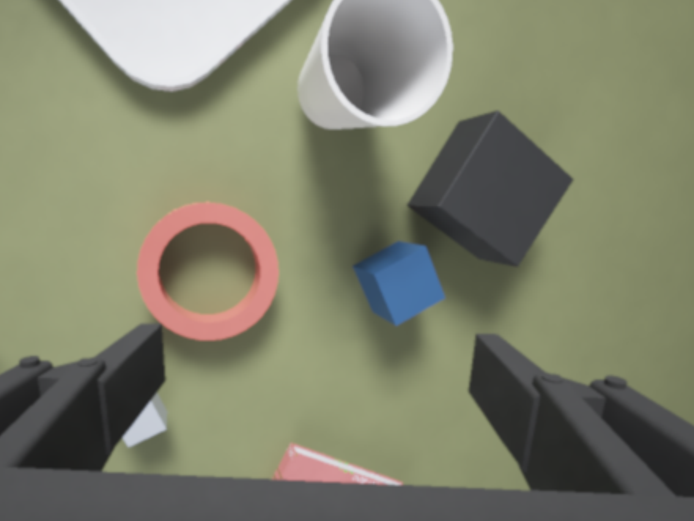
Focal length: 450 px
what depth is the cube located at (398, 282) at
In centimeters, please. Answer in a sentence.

The cube located at (398, 282) sits 36.0 centimetres from the camera.

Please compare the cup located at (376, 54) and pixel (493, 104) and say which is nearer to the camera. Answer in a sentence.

In the depth comparison of the cup located at (376, 54) and pixel (493, 104), the closer one is the cup located at (376, 54).

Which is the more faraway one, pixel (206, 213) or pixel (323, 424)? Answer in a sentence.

In this photo, of pixel (206, 213) and pixel (323, 424), the more distant one is pixel (323, 424).

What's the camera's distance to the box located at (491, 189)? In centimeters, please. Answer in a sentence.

Measured from the camera, the box located at (491, 189) is 37.1 centimetres away.

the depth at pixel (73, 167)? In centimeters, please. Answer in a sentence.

From the viewpoint of this photo, pixel (73, 167) is 31.2 centimetres away.

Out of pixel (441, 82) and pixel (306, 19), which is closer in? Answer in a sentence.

Of pixel (441, 82) and pixel (306, 19), nearest the camera position is pixel (441, 82).

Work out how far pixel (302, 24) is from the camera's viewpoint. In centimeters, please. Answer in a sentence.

The distance from the camera to pixel (302, 24) is 35.7 centimetres.

